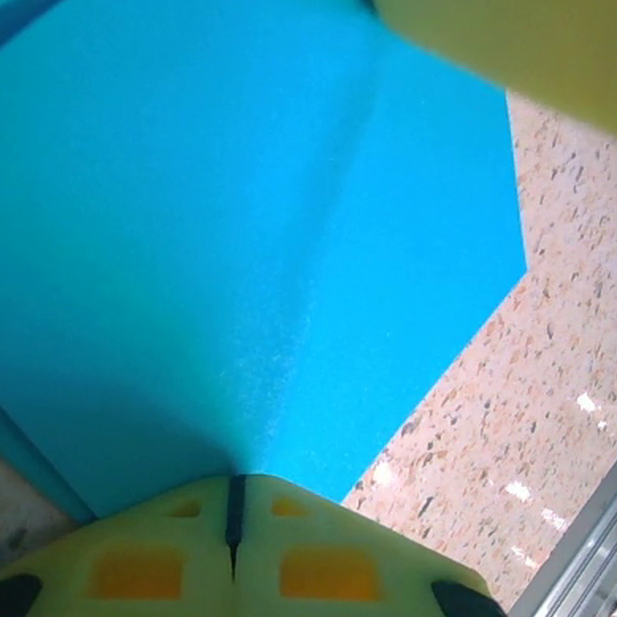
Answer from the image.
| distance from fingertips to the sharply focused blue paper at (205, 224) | 4.5 cm |
